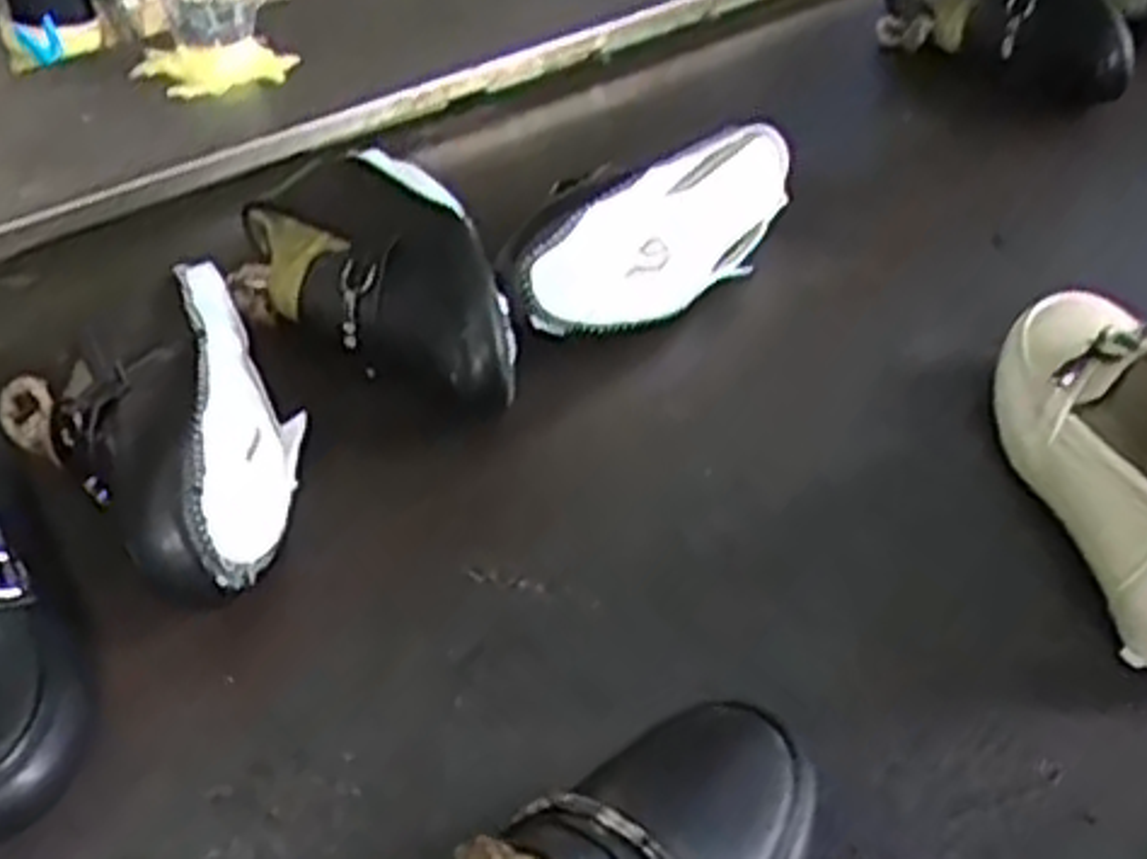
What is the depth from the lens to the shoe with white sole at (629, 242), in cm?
76.6
